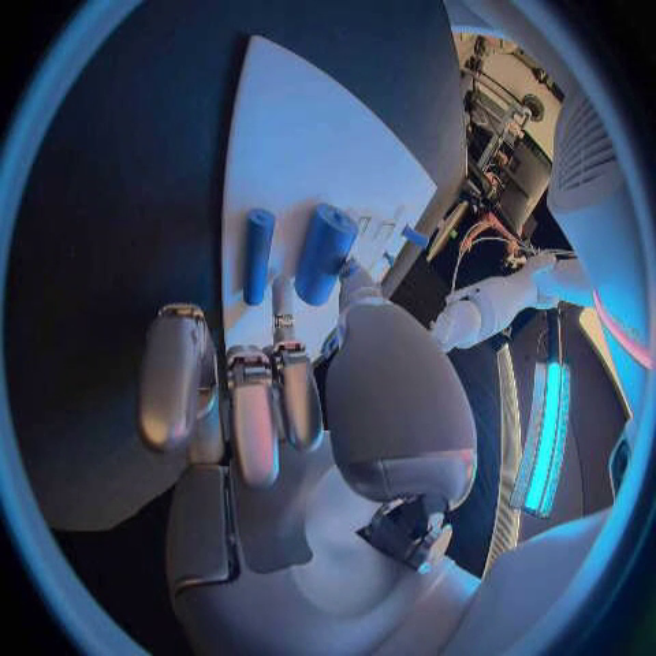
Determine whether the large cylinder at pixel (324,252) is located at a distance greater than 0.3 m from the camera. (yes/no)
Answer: No
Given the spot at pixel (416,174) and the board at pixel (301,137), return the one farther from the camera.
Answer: spot at pixel (416,174)
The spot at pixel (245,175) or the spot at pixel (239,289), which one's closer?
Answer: spot at pixel (245,175)
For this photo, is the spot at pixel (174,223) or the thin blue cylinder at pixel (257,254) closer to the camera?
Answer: spot at pixel (174,223)
